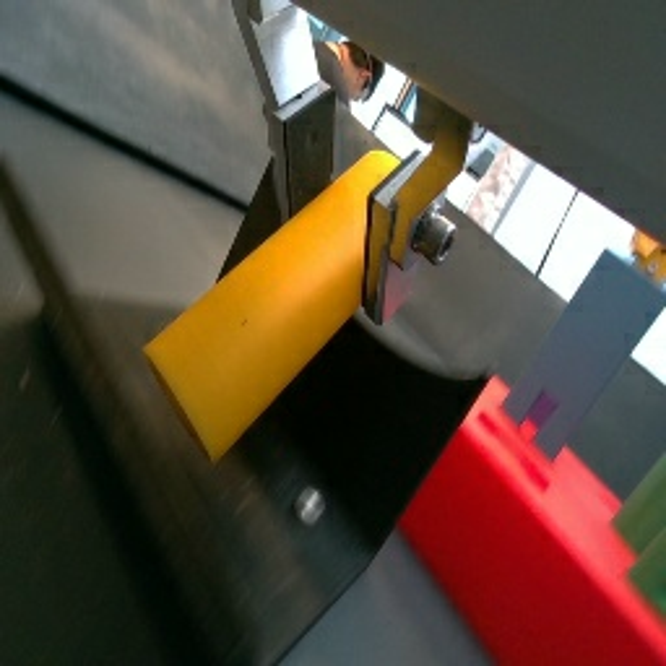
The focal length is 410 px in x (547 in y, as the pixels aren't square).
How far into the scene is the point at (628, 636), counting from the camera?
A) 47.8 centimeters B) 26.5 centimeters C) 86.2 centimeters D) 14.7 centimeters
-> D)
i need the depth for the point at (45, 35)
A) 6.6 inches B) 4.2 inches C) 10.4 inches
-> C)
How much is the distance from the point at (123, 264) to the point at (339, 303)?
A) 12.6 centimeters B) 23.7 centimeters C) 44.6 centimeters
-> A)
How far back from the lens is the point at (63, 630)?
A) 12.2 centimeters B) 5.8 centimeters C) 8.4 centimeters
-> C)
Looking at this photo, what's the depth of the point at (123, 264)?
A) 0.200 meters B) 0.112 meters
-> A)
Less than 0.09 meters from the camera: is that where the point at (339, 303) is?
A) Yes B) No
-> B)
